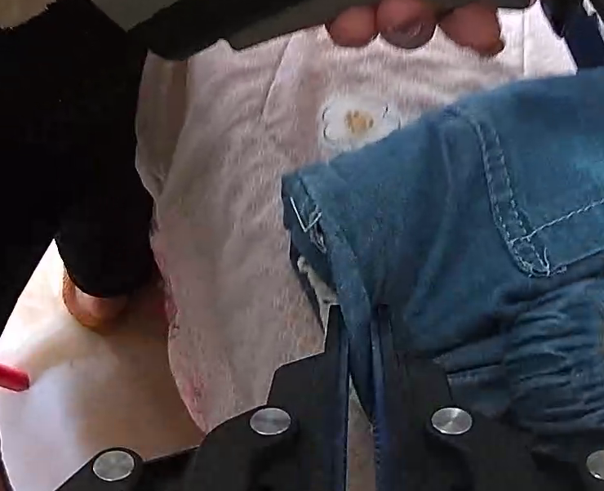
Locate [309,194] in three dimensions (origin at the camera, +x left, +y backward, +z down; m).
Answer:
(-0.002, -0.147, -0.015)

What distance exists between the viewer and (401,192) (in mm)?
144

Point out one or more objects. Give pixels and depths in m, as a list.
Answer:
- pants (526, 233): 0.131 m
- elastic waistband (558, 356): 0.112 m

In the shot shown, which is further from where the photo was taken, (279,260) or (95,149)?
(95,149)

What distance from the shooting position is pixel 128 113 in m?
0.282

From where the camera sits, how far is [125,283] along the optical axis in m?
0.507

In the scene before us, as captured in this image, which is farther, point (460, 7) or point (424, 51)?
point (424, 51)

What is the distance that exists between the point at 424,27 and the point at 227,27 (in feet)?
0.174

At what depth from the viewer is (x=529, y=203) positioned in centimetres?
13.4

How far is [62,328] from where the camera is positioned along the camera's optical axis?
1.944ft

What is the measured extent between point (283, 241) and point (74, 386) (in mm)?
505

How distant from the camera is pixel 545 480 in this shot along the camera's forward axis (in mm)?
71

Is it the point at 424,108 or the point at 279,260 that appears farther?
the point at 424,108

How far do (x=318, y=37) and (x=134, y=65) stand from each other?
114 millimetres

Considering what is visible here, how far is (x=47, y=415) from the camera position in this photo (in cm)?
53.2

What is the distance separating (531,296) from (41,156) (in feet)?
0.782

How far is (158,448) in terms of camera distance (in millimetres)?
534

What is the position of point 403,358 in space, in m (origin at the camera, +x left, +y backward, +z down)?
(-0.021, -0.104, 0.025)
